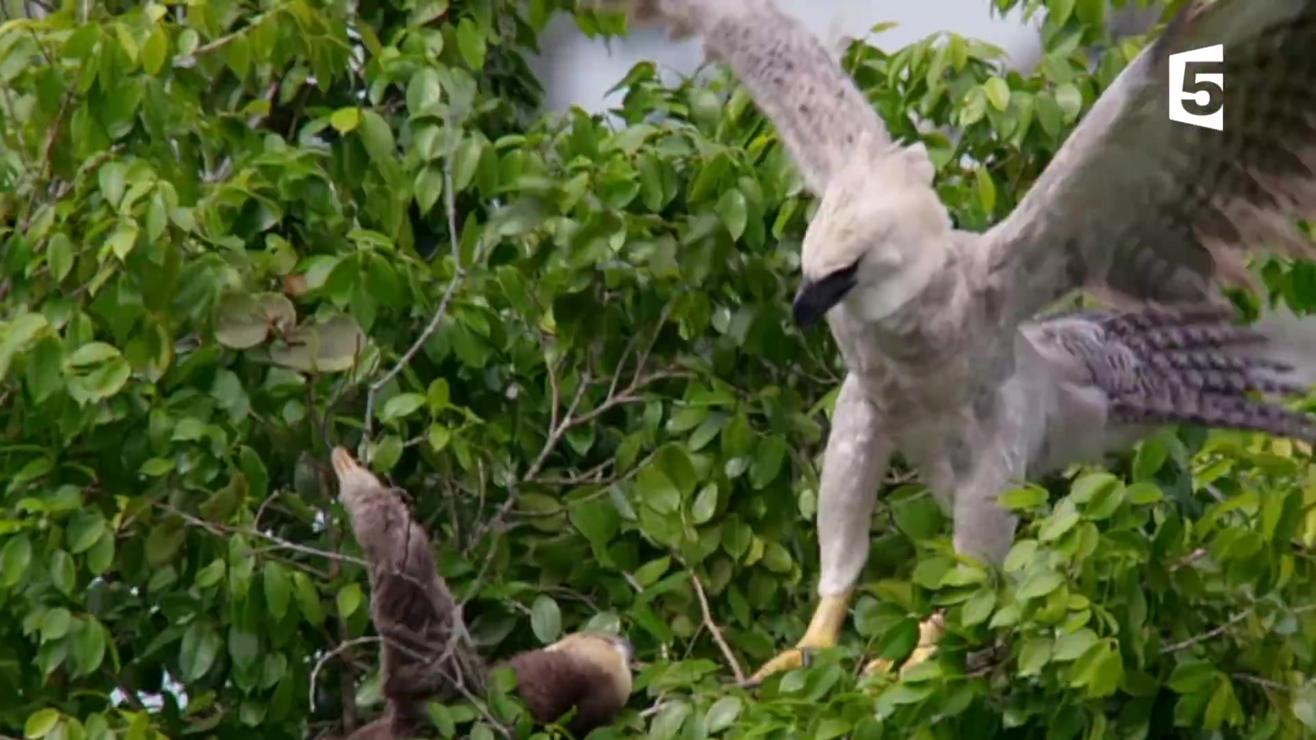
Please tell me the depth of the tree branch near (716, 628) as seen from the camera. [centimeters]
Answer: Roughly 192.5 cm
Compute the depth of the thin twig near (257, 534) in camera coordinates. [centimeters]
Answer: Roughly 184.0 cm
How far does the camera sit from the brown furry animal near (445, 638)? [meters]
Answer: Roughly 1.752 m
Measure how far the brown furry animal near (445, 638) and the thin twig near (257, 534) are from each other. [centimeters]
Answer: Roughly 18.1 cm
